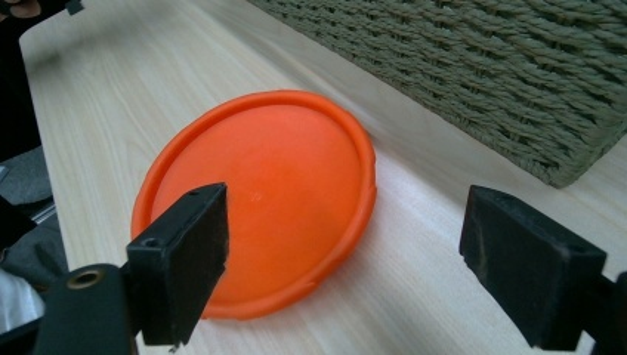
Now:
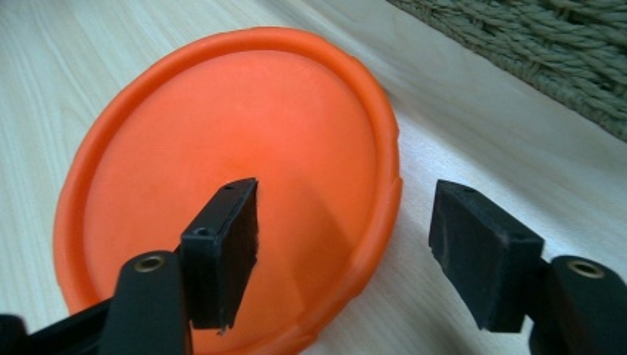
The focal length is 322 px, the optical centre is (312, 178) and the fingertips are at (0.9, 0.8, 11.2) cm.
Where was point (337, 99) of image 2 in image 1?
[334, 137]
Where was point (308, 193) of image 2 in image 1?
[313, 200]
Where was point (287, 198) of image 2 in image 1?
[297, 204]
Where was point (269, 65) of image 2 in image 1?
[288, 115]
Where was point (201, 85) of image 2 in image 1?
[238, 127]
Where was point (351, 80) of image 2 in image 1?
[344, 125]
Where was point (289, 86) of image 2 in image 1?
[301, 129]
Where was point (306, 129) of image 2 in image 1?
[313, 157]
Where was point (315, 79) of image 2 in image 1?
[320, 124]
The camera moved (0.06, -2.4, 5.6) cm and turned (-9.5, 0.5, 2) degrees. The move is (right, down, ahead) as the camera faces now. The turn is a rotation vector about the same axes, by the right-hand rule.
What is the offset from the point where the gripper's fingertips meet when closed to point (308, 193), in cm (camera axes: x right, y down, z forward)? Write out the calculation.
Match in image 1: (313, 200)
Lens distortion: small
Corrected for the turn = (313, 200) rotated by (9.5, -0.5, -2) degrees = (310, 146)
Disparity in y = 146 − 193 = -47 px
Pixels from centre = 146 − 178 = -32 px
Depth = (focal length × move down − pixels from centre × move ahead) ÷ disparity = (322 × (-2.4) − (-32) × 5.6) ÷ (-47) = (-772.8 − (-179.2)) ÷ (-47) = -593.6 ÷ (-47) = 12.6 cm
Right of the camera = (x − centre x) × depth ÷ focal length = (308 − 312) × 12.6 ÷ 322 = -0.2 cm
Down from the camera = (y − centre y) × depth ÷ focal length = (193 − 178) × 12.6 ÷ 322 = 0.6 cm
From the fingertips = (right, down, depth) − fingertips = (-0.2, 0.6, 12.6) − (0.9, 0.8, 11.2) = (-1.1, -0.2, 1.4) cm
If I closed now, would that point be between the fingertips? maybe
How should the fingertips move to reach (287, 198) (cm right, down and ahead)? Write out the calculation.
Match in image 1: (297, 204)
Lens distortion: small
Corrected for the turn = (297, 204) rotated by (9.5, -0.5, -2) degrees = (294, 151)
Disparity in y = 151 − 198 = -47 px
Pixels from centre = 151 − 178 = -27 px
Depth = (focal length × move down − pixels from centre × move ahead) ÷ disparity = (322 × (-2.4) − (-27) × 5.6) ÷ (-47) = (-772.8 − (-151.2)) ÷ (-47) = -621.6 ÷ (-47) = 13.2 cm
Right of the camera = (x − centre x) × depth ÷ focal length = (287 − 312) × 13.2 ÷ 322 = -1.0 cm
Down from the camera = (y − centre y) × depth ÷ focal length = (198 − 178) × 13.2 ÷ 322 = 0.8 cm
From the fingertips = (right, down, depth) − fingertips = (-1.0, 0.8, 13.2) − (0.9, 0.8, 11.2) = (-1.9, 0.0, 2.0) cm
If I closed now, would that point be between the fingertips? no
